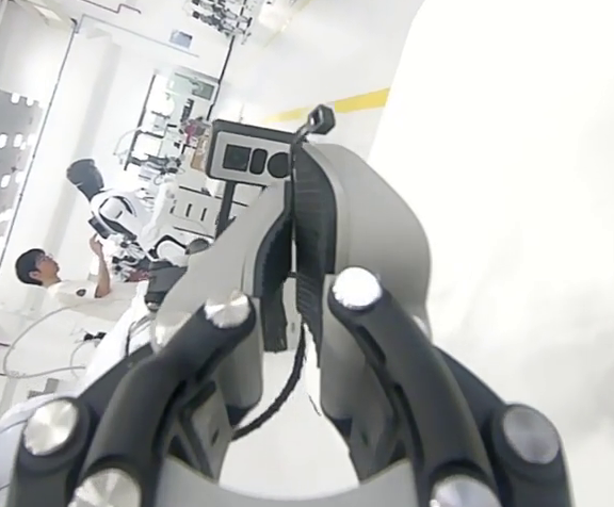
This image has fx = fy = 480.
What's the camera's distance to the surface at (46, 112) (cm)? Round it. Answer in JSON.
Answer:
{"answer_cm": 633}
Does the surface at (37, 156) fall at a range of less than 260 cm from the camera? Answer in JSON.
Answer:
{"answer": false}
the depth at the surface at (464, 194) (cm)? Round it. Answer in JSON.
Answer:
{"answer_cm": 47}
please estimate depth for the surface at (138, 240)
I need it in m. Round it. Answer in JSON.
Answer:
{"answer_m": 2.90}
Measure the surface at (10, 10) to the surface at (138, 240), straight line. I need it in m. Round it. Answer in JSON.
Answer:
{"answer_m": 5.41}
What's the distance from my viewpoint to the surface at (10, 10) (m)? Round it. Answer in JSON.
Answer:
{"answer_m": 5.93}
